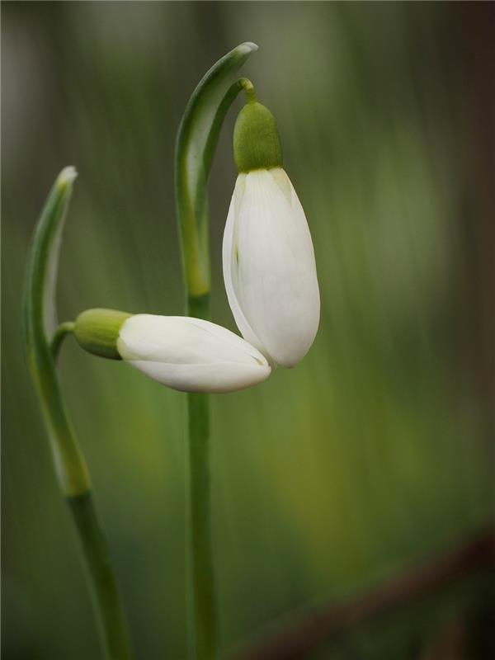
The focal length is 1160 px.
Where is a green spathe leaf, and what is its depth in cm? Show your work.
Position in the image: (45, 333)
Opposite edges: (60, 172), (65, 494)
Size in pixels = √((65 - 60)² + (494 - 172)²) = 322 px
Real size ≈ 3.5 cm
Depth = focal length × real size / size in pixels = 1160 × 3.5 / 322 = 12.6 cm
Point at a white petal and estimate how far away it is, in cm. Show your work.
Position in the image: (271, 267)
Opposite edges: (260, 170), (283, 365)
Size in pixels = √((283 - 260)² + (365 - 170)²) = 196 px
Real size ≈ 1.9 cm
Depth = focal length × real size / size in pixels = 1160 × 1.9 / 196 = 11.2 cm
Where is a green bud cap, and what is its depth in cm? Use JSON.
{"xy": [256, 139], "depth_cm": 11.3}
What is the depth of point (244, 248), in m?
0.112
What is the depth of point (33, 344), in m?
0.127
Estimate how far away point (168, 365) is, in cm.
11.1
